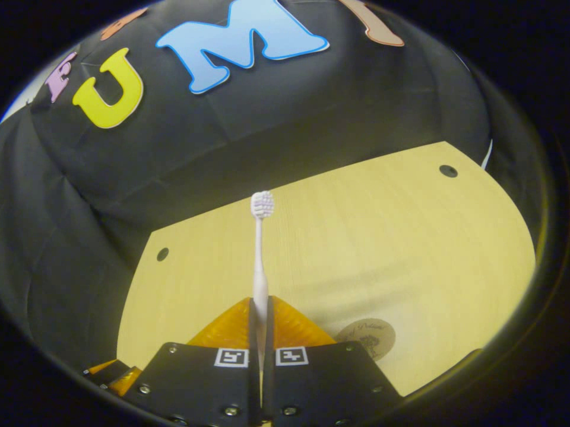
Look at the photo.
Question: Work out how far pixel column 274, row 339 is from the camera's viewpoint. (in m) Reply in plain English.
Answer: About 0.08 m from the camera.

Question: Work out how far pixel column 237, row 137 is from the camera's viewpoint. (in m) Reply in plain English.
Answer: About 0.43 m from the camera.

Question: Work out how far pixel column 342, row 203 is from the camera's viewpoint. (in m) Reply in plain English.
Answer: About 0.42 m from the camera.

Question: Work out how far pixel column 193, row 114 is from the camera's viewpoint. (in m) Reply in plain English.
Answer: About 0.37 m from the camera.

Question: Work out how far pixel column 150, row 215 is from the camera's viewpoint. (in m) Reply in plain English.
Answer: About 0.61 m from the camera.

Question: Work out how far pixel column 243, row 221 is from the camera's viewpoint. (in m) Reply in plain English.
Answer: About 0.50 m from the camera.

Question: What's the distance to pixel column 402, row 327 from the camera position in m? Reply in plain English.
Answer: Estimated at 0.19 m.

